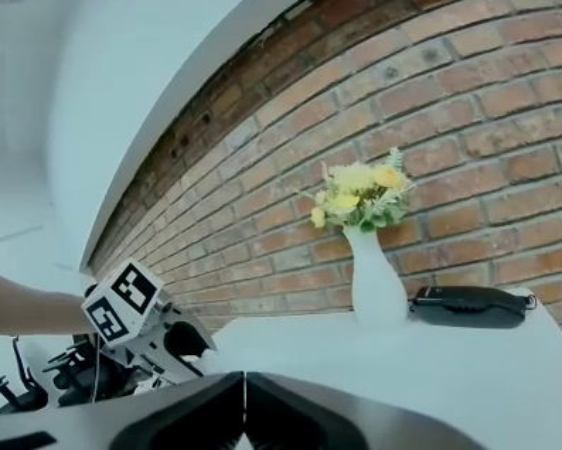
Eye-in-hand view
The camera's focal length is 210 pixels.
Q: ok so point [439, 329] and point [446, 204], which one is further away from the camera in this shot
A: Comparing how far point [439, 329] and point [446, 204] are from the camera, the farther is point [446, 204].
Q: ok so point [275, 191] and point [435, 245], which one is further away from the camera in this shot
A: Comparing how far point [275, 191] and point [435, 245] are from the camera, the farther is point [275, 191].
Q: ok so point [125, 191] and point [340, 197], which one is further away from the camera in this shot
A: Comparing how far point [125, 191] and point [340, 197] are from the camera, the farther is point [125, 191].
